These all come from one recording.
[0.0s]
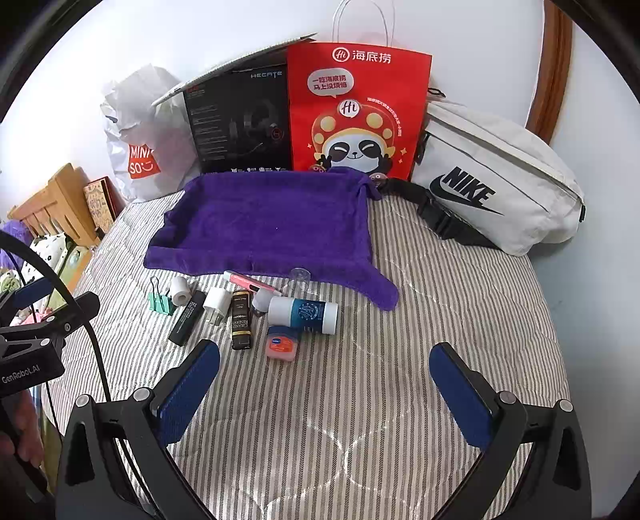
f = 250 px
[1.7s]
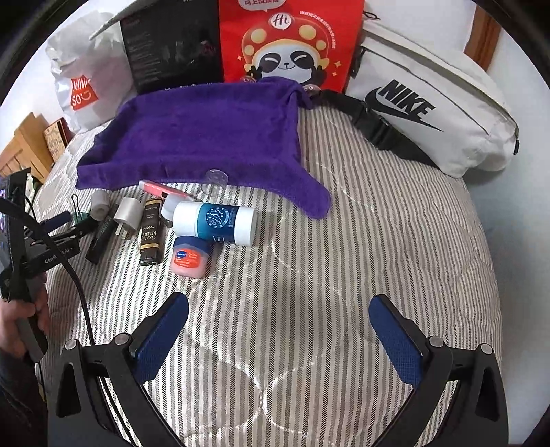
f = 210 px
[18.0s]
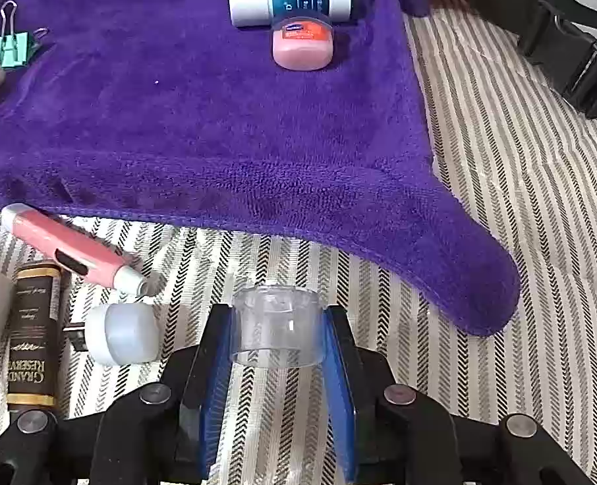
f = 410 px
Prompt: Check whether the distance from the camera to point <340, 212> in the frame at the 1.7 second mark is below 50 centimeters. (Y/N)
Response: Y

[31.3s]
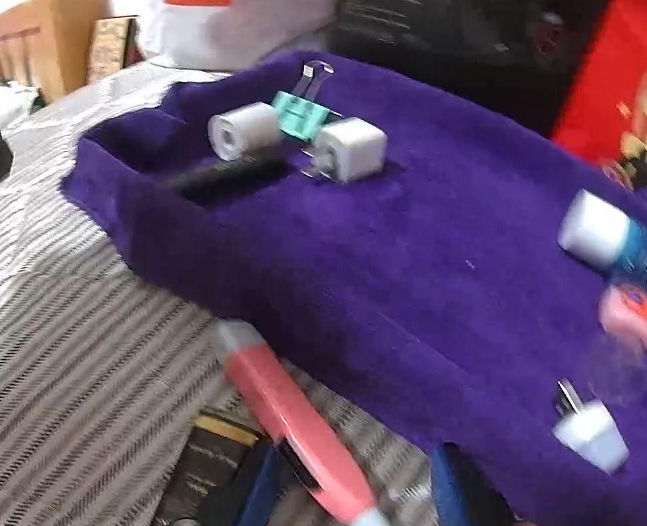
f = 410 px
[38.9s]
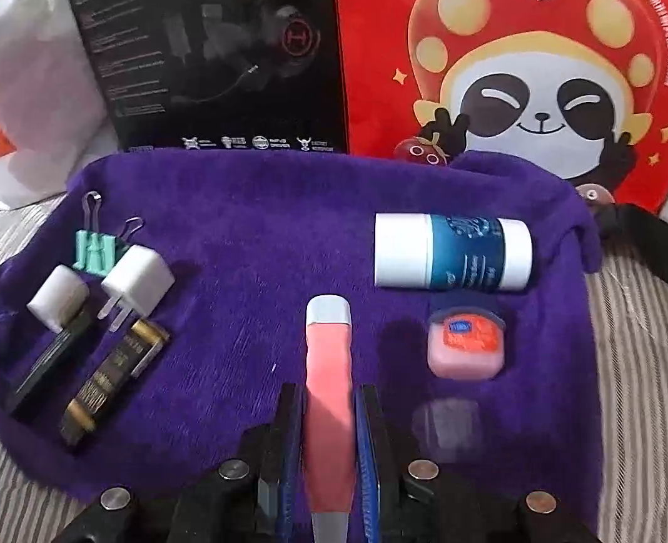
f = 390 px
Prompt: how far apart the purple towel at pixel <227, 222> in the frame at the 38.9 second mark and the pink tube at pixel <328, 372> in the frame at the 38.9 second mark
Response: 14.8 centimeters

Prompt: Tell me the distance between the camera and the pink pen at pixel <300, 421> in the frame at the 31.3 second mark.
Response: 11.4 centimeters

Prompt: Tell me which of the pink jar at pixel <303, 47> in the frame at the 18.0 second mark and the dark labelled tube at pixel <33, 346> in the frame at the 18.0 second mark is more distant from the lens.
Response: the pink jar

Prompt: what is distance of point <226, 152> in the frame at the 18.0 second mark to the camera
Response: 18.5 centimeters

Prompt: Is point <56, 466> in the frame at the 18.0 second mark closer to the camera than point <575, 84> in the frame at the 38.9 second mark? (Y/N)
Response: Y

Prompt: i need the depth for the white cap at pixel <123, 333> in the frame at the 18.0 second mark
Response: 13.1 centimeters

